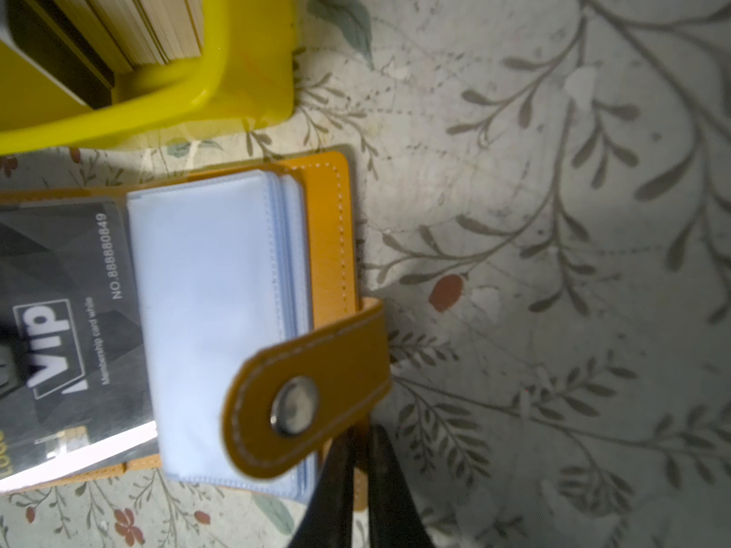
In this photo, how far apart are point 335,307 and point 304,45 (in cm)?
7.4

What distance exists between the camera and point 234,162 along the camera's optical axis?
0.10 metres

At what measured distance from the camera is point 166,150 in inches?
4.37

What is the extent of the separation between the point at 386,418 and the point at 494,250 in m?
0.06

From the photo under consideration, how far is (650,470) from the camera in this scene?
0.07 meters

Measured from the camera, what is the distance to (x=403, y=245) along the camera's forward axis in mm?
88

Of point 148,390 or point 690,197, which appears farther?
point 148,390

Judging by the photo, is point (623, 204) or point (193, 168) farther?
point (193, 168)

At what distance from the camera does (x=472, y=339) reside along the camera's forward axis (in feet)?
0.28

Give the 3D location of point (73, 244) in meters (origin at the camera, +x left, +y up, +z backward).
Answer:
(0.096, 0.009, -0.100)

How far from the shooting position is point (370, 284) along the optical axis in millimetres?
92

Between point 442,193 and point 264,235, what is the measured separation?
0.171 feet

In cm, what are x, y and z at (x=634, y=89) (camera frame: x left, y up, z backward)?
(-6.0, 3.9, -6.8)

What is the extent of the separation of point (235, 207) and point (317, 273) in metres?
0.03

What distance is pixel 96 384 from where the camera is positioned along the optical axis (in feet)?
0.35

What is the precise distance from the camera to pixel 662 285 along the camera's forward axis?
7.1 cm

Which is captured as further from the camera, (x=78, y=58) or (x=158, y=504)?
(x=158, y=504)

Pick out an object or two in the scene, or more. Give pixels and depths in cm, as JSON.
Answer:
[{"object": "black VIP card", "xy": [58, 295], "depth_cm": 10.0}, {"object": "open card holder", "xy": [331, 229], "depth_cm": 8.9}]
